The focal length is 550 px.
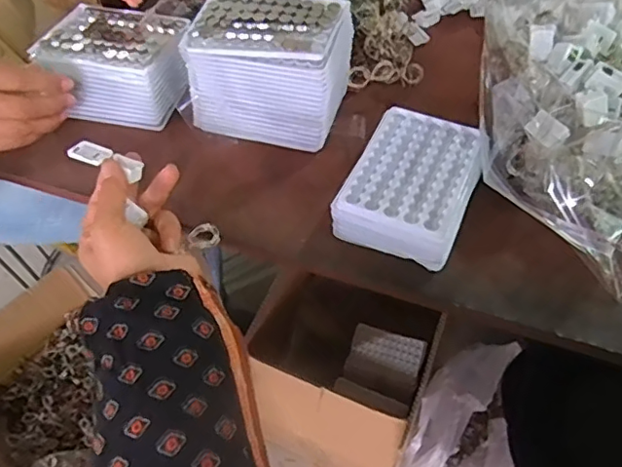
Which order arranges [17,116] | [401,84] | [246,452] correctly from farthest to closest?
[401,84] > [17,116] > [246,452]

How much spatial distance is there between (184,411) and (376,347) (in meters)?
0.725

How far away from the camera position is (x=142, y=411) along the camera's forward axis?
0.999 feet

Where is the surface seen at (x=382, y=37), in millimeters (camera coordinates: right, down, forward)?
(73, -202, 565)

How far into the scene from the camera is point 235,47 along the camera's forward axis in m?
0.456

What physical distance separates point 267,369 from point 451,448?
31.3 cm

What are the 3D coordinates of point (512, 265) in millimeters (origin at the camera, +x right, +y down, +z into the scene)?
(155, 25, 427)

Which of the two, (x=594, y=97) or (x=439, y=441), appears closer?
(x=594, y=97)

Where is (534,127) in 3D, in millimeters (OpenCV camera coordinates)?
(168, -80, 414)

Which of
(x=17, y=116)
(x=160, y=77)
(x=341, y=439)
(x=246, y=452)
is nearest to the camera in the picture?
(x=246, y=452)

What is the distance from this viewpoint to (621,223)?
41.4 centimetres

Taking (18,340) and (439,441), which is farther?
(18,340)

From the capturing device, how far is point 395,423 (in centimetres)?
78.5

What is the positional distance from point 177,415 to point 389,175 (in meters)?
0.247

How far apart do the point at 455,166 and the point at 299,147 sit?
0.144 metres

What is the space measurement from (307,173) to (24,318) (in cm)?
73.2

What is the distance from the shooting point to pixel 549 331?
39.9 centimetres

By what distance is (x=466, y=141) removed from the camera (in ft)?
1.525

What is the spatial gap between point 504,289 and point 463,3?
357 millimetres

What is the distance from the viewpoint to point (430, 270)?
43.0 cm

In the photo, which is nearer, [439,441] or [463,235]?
[463,235]

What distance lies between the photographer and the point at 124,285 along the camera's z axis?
0.349 m

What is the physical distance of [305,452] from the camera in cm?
103.3
